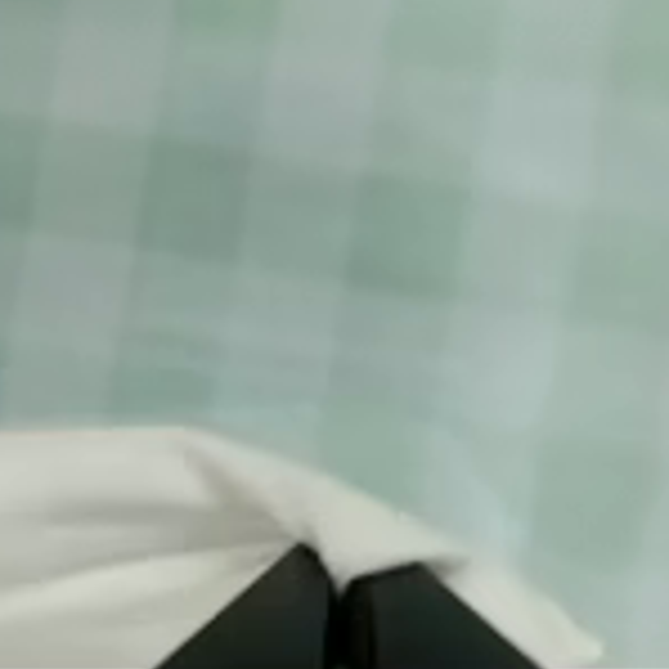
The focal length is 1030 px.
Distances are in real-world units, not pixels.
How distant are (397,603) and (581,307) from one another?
248mm

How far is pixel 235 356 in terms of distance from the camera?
0.39m

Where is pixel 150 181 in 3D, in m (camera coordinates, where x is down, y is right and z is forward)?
(-0.059, -0.071, 0.396)

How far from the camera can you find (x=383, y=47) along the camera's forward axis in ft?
1.29

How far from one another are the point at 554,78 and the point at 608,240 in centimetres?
6.4

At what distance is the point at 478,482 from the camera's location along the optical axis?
380 millimetres

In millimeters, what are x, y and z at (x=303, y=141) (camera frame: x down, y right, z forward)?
(-73, -12, 392)

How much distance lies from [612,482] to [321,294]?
0.422 feet

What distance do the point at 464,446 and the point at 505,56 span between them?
148 mm

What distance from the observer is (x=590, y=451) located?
0.38 m

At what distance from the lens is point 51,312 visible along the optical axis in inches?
15.49

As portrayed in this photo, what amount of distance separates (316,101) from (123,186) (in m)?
0.08

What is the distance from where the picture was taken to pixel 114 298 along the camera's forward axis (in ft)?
1.29

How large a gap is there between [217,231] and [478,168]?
0.332 feet

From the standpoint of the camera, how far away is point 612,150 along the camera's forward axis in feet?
1.26

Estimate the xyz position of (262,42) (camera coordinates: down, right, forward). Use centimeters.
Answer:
(-11.2, -2.7, 39.6)

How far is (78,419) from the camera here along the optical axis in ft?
1.28

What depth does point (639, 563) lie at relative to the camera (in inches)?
14.76
